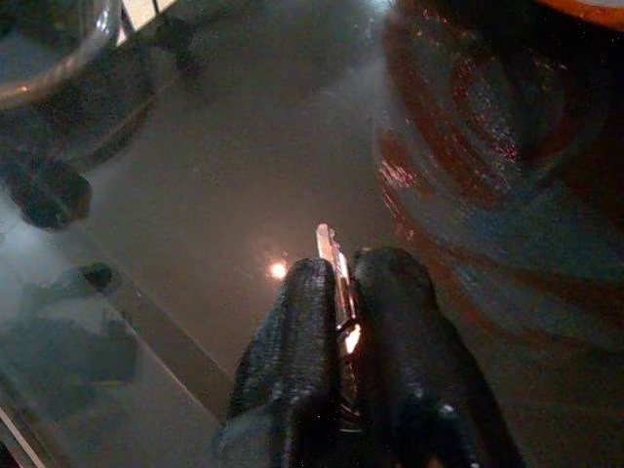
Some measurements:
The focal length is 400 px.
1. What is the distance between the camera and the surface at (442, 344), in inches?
2.5 in
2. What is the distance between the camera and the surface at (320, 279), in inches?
3.2 in
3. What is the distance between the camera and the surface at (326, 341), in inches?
2.6 in
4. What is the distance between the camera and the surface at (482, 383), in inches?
2.5 in
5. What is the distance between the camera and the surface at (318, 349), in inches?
2.5 in
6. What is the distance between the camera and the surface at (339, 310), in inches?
3.3 in
